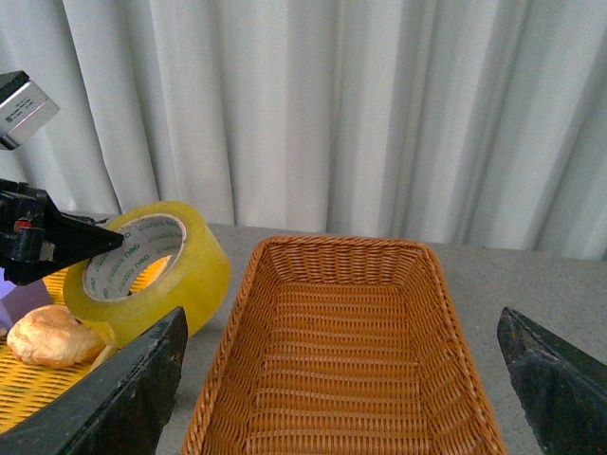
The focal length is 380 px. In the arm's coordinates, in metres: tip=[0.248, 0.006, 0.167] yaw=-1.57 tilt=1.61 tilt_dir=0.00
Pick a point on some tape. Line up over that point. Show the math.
Tape: at (181, 275)
Where the gripper would land: below the image
Error right in the image ≈ -0.098 m
Error up in the image ≈ 0.146 m
Image right, in the arm's axes = (cos(yaw), sin(yaw)) = (cos(-1.57), sin(-1.57)) = (0.001, -1.000)
Image up, in the arm's axes = (-sin(yaw), cos(yaw)) = (1.000, 0.001)
Move = error right * image right + error up * image up = -0.098 * (0.001, -1.000) + 0.146 * (1.000, 0.001) = (0.146, 0.098) m
Target = tip + move = (0.248, 0.006) + (0.146, 0.098) = (0.394, 0.104) m
Distance to move = sqrt(0.146^2 + 0.098^2) = 0.176 m
Lined up before moving (within 0.02 m)? 0.176 >= 0.02, so no
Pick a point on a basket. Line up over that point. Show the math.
Basket: at (332, 352)
Where the gripper would land: below the image
Error right in the image ≈ 0.019 m
Error up in the image ≈ 0.239 m
Image right, in the arm's axes = (cos(yaw), sin(yaw)) = (cos(-1.57), sin(-1.57)) = (0.001, -1.000)
Image up, in the arm's axes = (-sin(yaw), cos(yaw)) = (1.000, 0.001)
Move = error right * image right + error up * image up = 0.019 * (0.001, -1.000) + 0.239 * (1.000, 0.001) = (0.239, -0.019) m
Target = tip + move = (0.248, 0.006) + (0.239, -0.019) = (0.487, -0.013) m
Distance to move = sqrt(0.239^2 + (-0.019)^2) = 0.240 m
Lined up before moving (within 0.02 m)? 0.240 >= 0.02, so no
